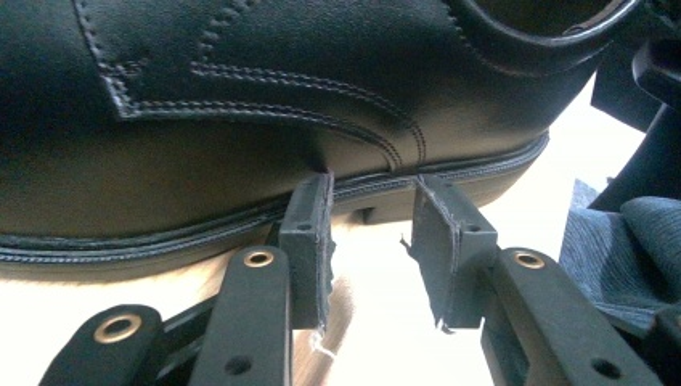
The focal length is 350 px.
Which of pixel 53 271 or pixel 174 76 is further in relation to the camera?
pixel 53 271

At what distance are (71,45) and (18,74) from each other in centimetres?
1.3

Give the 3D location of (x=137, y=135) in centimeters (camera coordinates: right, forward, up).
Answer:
(-5.1, 8.7, 1.4)

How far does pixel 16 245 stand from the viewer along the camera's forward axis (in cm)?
10.3

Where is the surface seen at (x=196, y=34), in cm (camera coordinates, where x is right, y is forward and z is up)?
(-3.2, 7.8, 3.6)

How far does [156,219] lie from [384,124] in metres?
0.081

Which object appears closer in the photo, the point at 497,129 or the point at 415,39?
the point at 415,39

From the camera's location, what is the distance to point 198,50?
80mm

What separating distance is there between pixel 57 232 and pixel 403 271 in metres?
0.123

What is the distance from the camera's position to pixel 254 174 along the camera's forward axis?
110 mm

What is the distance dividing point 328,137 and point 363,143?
0.017m

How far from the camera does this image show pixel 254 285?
0.205 ft

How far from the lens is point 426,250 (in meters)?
0.093

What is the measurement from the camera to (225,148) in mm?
100

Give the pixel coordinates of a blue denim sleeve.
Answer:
[617,242]

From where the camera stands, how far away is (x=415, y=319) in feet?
0.458

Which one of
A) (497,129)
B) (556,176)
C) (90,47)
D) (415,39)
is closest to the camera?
(90,47)

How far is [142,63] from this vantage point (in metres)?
0.078
